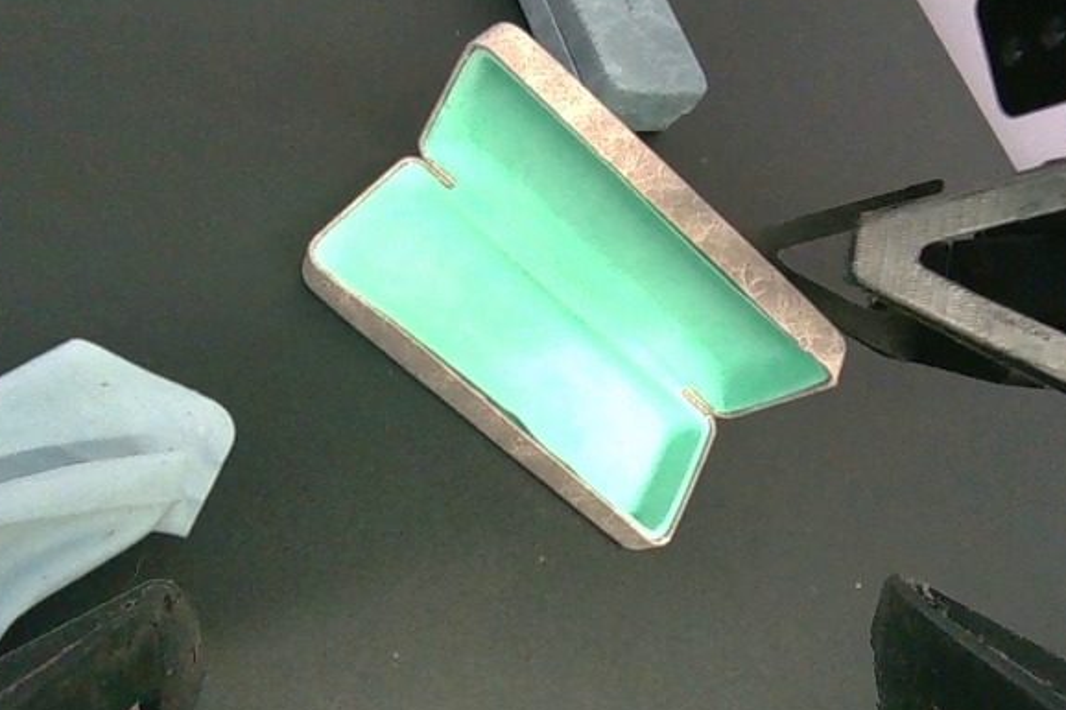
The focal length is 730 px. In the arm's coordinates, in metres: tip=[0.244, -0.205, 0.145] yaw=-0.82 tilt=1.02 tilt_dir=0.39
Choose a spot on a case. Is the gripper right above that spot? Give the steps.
Case: pixel (530, 264)
Going straight down, the gripper lands at: (302, 682)
Offset right in the picture ≈ 0.058 m
Offset up in the picture ≈ 0.151 m
Picture right, in the arm's axes = (cos(yaw), sin(yaw)) = (cos(-0.82), sin(-0.82)) = (0.682, -0.731)
Picture up, in the arm's axes = (-sin(yaw), cos(yaw)) = (0.731, 0.682)
Move = offset right · picture right + offset up · picture up = 0.058 · (0.682, -0.731) + 0.151 · (0.731, 0.682) = (0.150, 0.061) m
Target = tip + move = (0.244, -0.205) + (0.150, 0.061) = (0.394, -0.144) m
Length of the move = √(0.150² + 0.061²) = 0.162 m
Lined up (within 0.02 m)? 0.162 ≥ 0.02, so no
